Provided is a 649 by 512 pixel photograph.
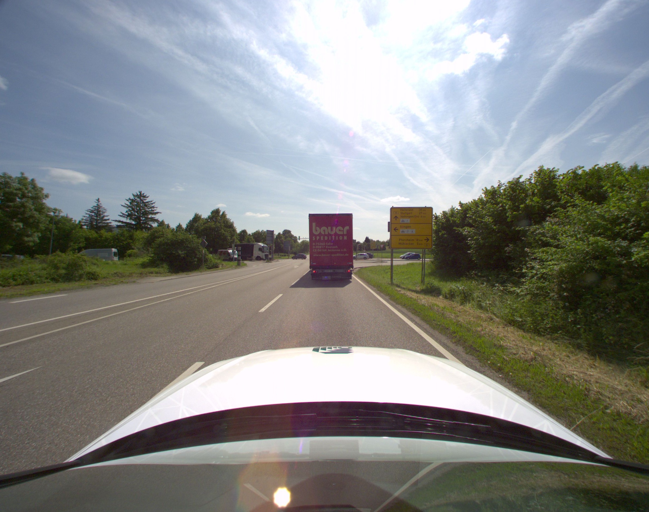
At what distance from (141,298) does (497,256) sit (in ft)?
49.4

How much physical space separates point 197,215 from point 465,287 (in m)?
49.1

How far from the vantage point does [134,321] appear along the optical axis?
18.6ft

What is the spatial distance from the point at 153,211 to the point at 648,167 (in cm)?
8193

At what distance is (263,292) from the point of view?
32.5 feet

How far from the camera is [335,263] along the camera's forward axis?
554 inches

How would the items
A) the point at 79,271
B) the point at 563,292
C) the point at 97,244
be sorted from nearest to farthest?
the point at 563,292 < the point at 79,271 < the point at 97,244

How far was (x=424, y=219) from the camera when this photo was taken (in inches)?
566

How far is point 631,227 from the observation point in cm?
538

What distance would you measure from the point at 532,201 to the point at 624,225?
4.11m

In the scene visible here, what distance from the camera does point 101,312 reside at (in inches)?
257

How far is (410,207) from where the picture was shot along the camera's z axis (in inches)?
577

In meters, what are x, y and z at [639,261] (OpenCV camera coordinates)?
(5.69, 0.13, 4.45)

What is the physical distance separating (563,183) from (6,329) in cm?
1679

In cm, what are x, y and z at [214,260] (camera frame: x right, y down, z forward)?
(-1563, 80, 3327)

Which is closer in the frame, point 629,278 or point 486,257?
point 629,278

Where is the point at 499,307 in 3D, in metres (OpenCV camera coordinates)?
(5.23, 1.62, 7.46)

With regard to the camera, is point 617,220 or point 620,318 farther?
point 617,220

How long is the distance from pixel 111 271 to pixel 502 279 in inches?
1128

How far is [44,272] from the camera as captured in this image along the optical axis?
45.0ft

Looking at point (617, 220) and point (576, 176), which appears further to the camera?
point (576, 176)

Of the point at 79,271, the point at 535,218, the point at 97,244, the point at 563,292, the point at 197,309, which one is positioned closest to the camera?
the point at 563,292

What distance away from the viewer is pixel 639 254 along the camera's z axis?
424 centimetres
